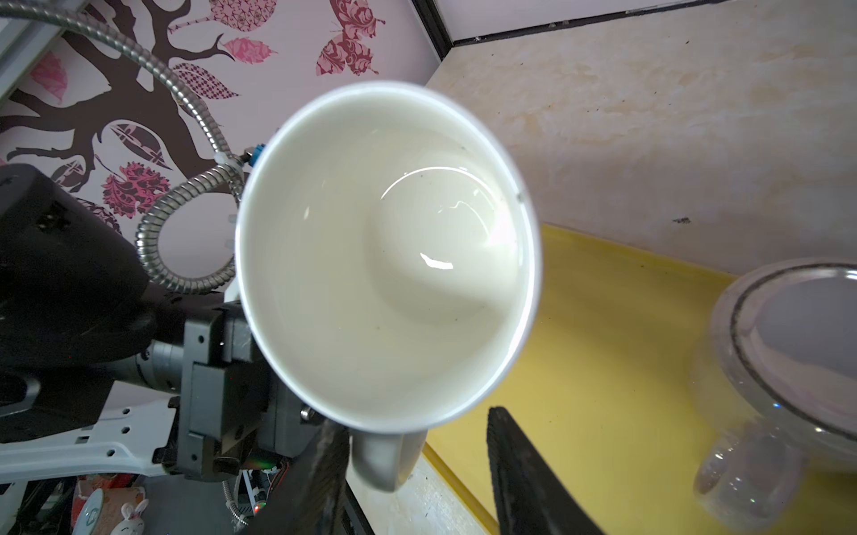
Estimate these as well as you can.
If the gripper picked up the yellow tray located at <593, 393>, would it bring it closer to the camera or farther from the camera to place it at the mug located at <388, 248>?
Closer.
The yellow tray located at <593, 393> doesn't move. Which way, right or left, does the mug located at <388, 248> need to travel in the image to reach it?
Right.
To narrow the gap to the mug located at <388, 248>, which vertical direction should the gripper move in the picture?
Up.
